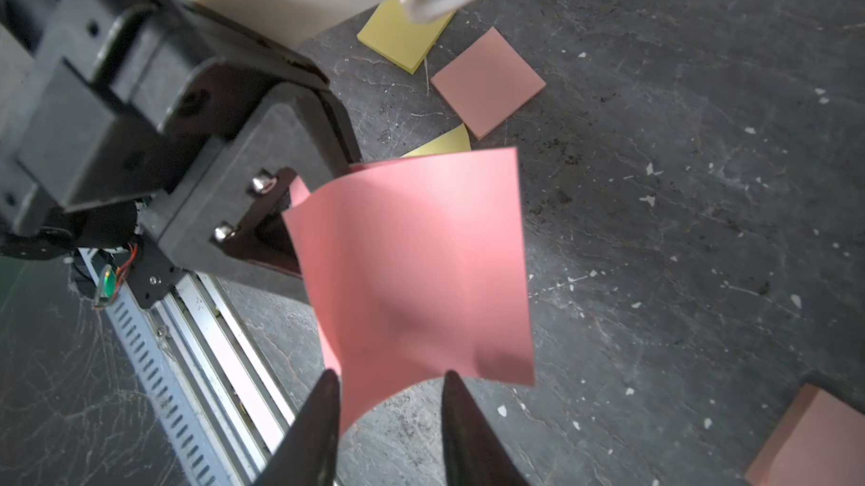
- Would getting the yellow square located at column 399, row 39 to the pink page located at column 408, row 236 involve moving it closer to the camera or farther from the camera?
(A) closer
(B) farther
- (A) closer
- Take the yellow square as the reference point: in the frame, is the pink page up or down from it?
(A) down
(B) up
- (A) down
